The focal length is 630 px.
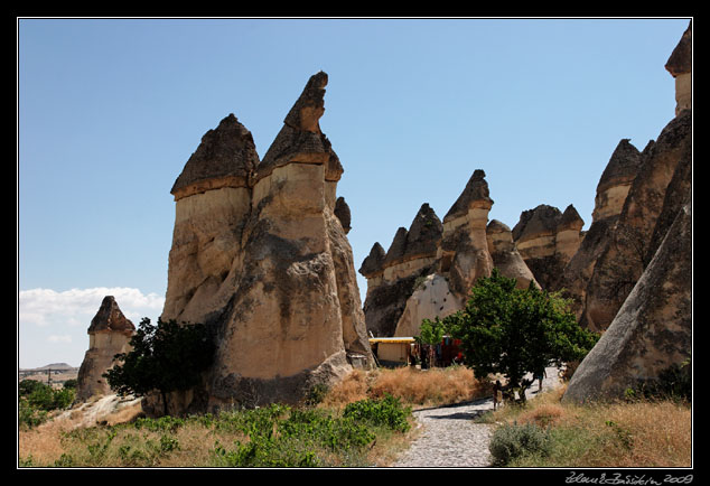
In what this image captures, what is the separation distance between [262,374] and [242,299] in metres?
2.25

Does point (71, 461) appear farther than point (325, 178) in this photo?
No

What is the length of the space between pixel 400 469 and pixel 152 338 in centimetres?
1508

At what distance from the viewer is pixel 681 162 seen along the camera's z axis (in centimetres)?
1176

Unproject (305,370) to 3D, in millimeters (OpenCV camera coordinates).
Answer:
(-1411, 3600, 17797)

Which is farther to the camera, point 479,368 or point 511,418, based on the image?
point 479,368

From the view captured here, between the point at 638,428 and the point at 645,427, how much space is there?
3.3 inches

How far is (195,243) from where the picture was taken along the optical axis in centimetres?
2144

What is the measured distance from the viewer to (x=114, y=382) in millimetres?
18547

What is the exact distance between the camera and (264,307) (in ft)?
58.7

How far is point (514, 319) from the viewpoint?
13.8 meters

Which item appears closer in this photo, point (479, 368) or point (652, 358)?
point (652, 358)

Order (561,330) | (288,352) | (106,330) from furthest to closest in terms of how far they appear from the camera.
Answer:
1. (106,330)
2. (288,352)
3. (561,330)

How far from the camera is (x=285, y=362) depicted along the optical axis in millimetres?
17734

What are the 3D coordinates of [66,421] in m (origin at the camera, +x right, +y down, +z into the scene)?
(-9.62, 5.96, 20.97)

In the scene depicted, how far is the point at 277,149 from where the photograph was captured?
2006 cm

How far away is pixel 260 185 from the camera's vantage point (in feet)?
67.6

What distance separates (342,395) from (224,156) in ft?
30.7

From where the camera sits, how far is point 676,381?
351 inches

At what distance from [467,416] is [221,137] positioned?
44.5ft

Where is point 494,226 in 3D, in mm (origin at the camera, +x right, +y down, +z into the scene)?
(7766, -905, 35000)

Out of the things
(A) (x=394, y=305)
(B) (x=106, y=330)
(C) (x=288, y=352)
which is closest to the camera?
(C) (x=288, y=352)

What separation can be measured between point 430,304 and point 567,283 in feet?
23.1
